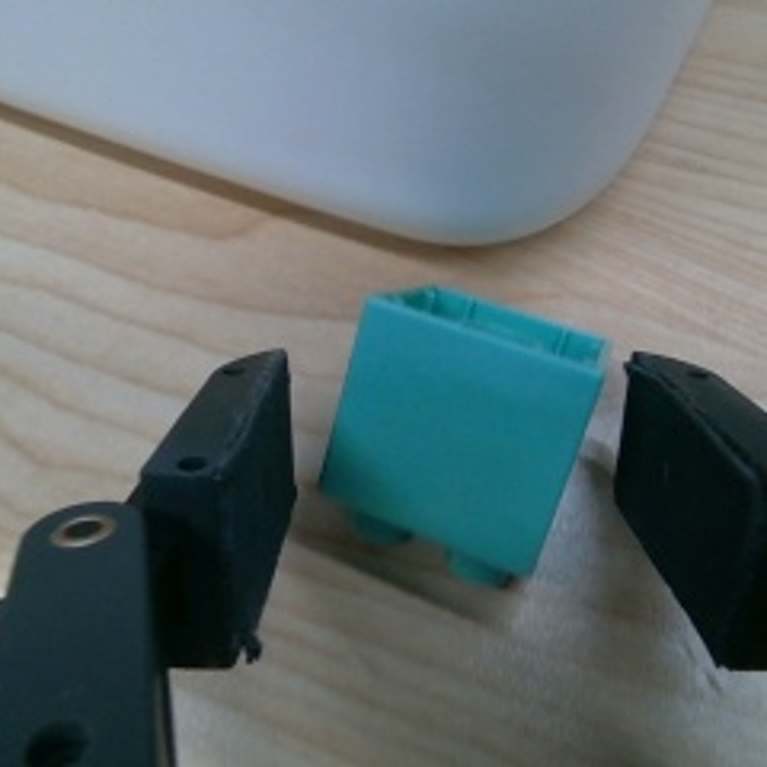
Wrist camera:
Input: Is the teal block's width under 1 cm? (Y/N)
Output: N.
